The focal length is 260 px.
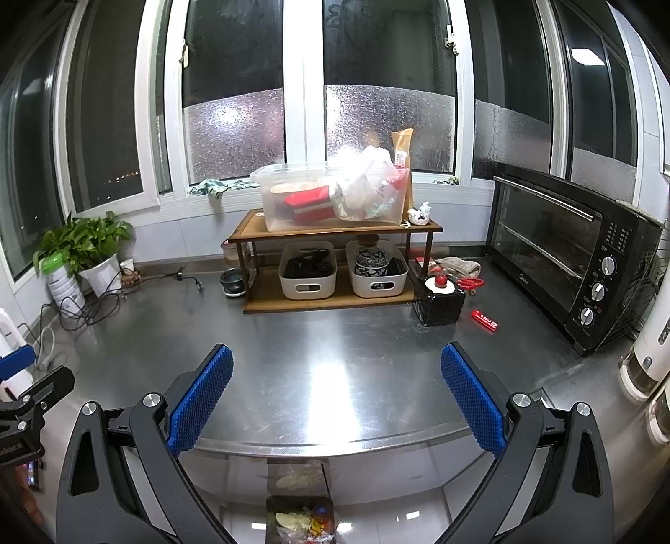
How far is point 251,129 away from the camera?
635 millimetres

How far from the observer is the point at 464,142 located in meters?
0.66

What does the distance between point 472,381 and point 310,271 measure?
0.62 meters

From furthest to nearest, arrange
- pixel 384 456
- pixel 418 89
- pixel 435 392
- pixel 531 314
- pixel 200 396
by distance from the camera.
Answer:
pixel 418 89
pixel 531 314
pixel 435 392
pixel 384 456
pixel 200 396

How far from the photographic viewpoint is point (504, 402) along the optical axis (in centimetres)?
6.7

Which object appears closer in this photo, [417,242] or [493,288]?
[493,288]

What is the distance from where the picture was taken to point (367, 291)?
619mm

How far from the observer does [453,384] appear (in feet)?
0.32

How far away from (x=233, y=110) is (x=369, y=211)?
511 mm

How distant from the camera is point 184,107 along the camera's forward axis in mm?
562

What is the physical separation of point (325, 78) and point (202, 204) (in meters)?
0.52

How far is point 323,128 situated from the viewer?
64.9cm

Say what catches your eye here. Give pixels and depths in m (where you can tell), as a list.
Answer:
- crumpled white paper ball [420,214]: 0.550 m
- wooden shelf [335,228]: 0.535 m
- black cube [440,306]: 0.516 m
- black toaster oven [565,251]
- clear plastic box [327,197]
- small red wrapper [485,320]: 0.524 m

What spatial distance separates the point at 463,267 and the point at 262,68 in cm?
84.7

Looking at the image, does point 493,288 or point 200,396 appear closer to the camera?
point 200,396

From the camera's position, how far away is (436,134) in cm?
68.1

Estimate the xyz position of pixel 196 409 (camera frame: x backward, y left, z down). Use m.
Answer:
(-0.074, 0.050, 0.049)

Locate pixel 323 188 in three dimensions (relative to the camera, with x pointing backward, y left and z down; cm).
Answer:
(-51.5, 2.2, -18.1)
